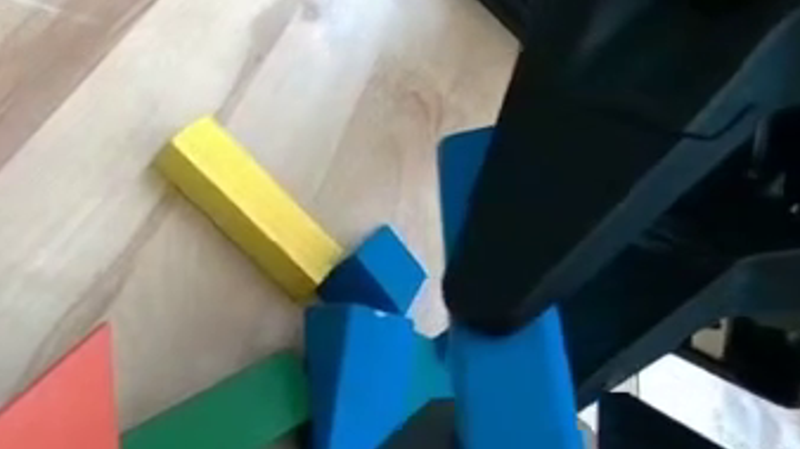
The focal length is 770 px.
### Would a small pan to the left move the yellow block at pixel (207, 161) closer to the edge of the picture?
no

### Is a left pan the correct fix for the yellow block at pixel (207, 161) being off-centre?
yes

